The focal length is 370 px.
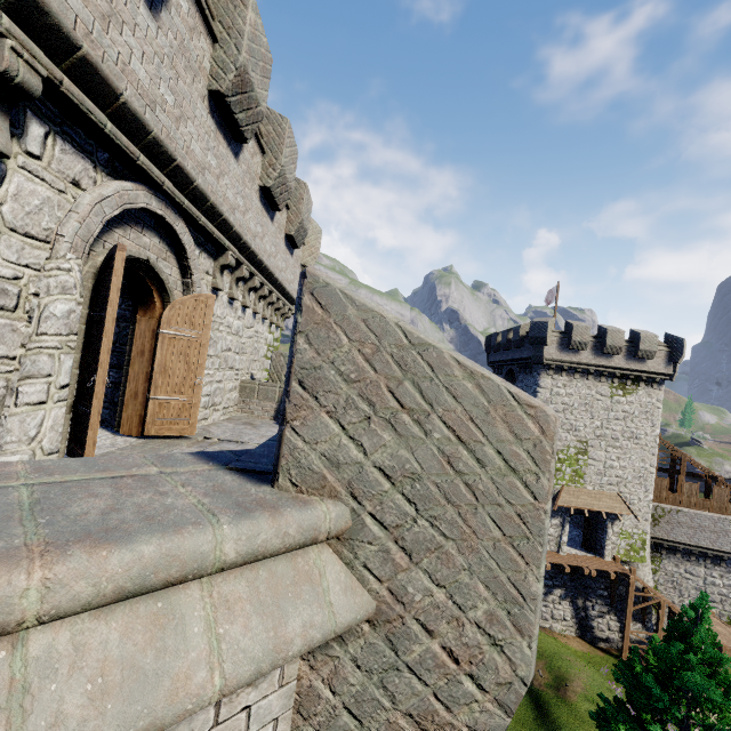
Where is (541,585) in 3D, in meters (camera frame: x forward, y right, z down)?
(1.60, 0.77, 0.96)

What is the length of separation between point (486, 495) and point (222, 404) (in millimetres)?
8994

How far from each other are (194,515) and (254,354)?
35.8 feet

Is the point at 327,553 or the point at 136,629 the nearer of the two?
the point at 136,629

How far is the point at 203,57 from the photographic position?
5770mm

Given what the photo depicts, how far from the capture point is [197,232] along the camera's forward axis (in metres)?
7.01

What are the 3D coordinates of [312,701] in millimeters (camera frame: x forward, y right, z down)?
(1552, -225, 1428)

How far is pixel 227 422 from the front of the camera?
938 cm

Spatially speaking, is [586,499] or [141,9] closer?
[141,9]

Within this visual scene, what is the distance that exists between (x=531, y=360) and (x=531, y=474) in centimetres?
2900

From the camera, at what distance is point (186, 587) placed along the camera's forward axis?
3.81 ft

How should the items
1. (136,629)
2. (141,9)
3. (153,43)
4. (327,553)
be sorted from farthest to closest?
(153,43) → (141,9) → (327,553) → (136,629)

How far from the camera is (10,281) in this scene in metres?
3.55

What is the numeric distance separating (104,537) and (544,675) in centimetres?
3066

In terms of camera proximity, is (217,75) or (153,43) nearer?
(153,43)

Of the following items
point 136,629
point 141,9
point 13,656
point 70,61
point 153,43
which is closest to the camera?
point 13,656

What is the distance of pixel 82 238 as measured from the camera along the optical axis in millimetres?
4160

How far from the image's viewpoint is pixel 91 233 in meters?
4.28

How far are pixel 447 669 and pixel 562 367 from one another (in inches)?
1184

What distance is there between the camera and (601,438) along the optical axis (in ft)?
91.2

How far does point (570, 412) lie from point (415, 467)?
30.6 meters

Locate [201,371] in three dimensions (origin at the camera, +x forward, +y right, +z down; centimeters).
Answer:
(676, -303, 12)

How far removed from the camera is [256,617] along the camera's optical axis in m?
1.24
